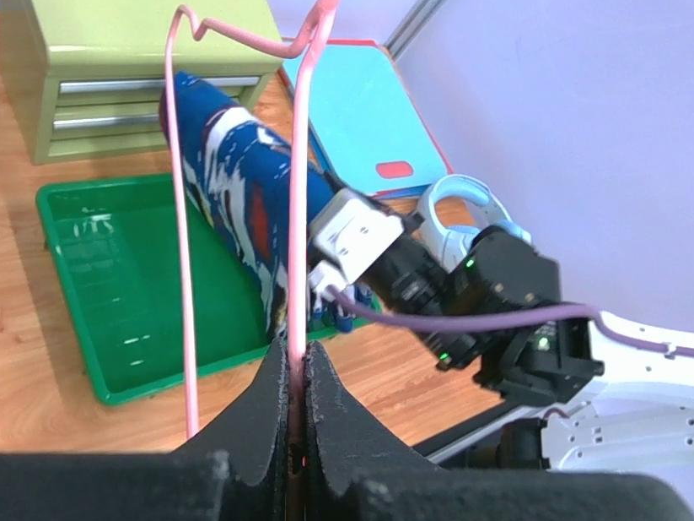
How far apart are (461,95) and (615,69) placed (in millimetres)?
282

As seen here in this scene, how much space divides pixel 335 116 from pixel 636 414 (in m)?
0.611

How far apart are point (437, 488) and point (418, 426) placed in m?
0.761

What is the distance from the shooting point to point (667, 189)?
2.709ft

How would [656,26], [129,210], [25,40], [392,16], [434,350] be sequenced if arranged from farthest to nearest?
[392,16]
[656,26]
[129,210]
[25,40]
[434,350]

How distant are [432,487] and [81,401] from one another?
59.5cm

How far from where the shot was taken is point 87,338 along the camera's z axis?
513 millimetres

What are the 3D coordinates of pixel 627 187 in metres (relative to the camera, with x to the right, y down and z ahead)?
(0.423, -0.110, 0.867)

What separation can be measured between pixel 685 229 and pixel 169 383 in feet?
2.411

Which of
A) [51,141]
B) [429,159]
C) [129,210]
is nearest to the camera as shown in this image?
[51,141]

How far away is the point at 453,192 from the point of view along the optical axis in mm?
959

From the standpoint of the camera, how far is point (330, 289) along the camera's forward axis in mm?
391

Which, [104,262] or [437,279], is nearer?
[437,279]

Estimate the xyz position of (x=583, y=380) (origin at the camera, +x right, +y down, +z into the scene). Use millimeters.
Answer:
(177, 91, 423)

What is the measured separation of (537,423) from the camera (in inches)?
25.75

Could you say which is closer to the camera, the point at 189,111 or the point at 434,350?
the point at 434,350

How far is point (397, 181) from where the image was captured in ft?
3.040

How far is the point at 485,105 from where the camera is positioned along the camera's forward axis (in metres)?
1.033

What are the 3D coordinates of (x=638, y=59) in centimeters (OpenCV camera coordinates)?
(41.8, -28.9, 83.1)

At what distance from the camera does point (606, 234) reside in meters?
0.901

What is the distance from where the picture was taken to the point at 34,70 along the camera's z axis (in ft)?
1.744

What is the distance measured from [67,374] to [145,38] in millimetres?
358

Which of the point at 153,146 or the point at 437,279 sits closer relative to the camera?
the point at 437,279
